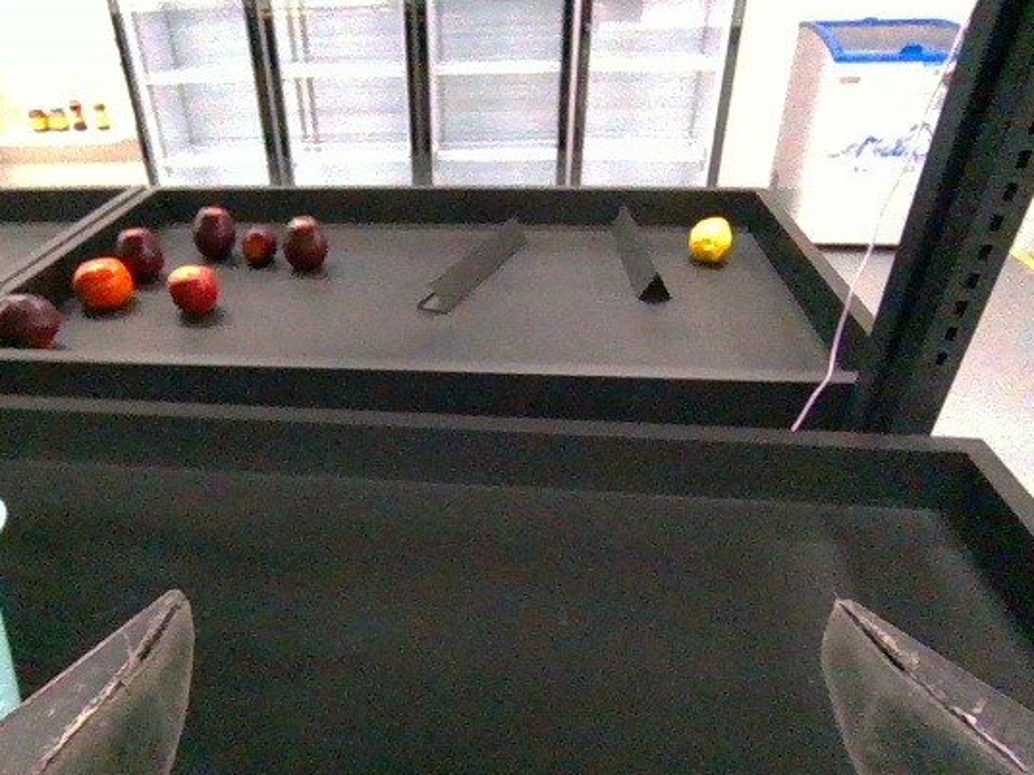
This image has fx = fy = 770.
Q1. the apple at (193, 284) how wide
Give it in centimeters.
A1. 7 cm

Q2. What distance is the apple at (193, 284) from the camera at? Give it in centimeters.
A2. 113 cm

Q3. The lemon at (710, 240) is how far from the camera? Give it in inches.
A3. 49 in

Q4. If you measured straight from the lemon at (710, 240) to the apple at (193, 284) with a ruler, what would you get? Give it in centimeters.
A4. 82 cm

